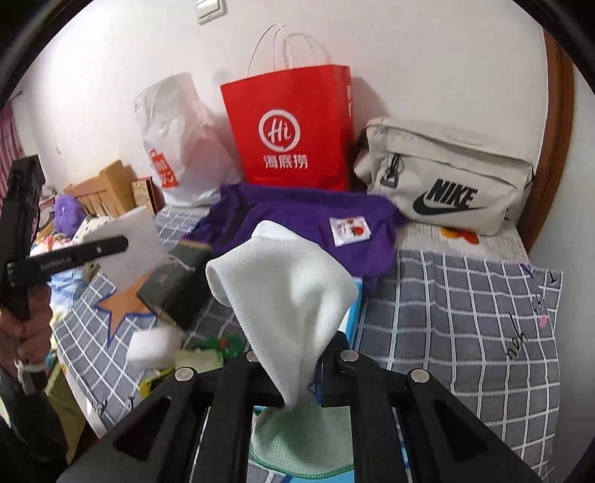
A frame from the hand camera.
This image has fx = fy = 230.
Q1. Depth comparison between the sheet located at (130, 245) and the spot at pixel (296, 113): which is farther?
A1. The spot at pixel (296, 113) is farther.

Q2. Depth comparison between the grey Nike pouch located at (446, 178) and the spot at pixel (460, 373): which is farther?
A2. The grey Nike pouch located at (446, 178) is farther.

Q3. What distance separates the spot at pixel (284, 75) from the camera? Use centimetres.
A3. About 30.0 cm.

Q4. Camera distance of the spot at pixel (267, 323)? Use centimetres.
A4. Roughly 7.8 cm from the viewpoint.

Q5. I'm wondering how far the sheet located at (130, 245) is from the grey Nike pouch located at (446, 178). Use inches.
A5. Somewhere around 18.0 in.

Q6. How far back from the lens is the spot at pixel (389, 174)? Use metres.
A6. Depth: 0.365 m.

